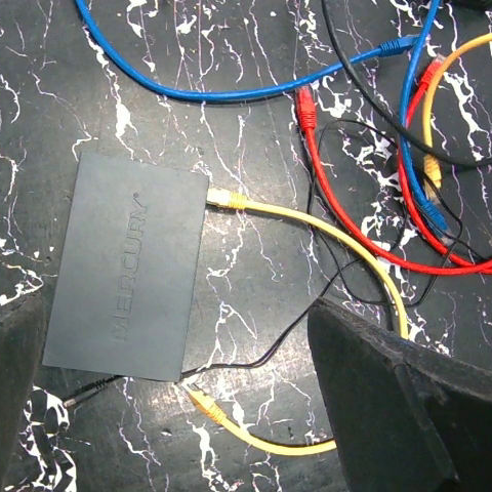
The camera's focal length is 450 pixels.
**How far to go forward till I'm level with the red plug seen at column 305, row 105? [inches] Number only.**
10

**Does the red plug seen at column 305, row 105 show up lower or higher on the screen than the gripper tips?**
higher

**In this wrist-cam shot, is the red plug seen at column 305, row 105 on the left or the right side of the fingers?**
right

